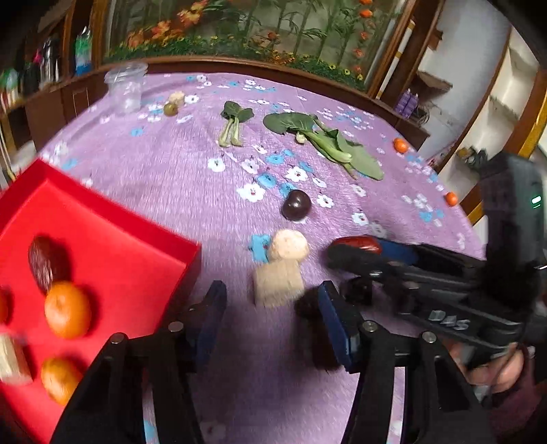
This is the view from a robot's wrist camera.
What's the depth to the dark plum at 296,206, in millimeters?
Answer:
About 185 millimeters
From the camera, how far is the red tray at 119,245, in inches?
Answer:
About 5.1 inches
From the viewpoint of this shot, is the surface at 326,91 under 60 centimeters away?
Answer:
No
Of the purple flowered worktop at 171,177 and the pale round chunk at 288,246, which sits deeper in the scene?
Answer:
The purple flowered worktop
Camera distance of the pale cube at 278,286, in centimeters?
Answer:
About 12.4 centimeters
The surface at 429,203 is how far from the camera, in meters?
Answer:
About 0.320 meters
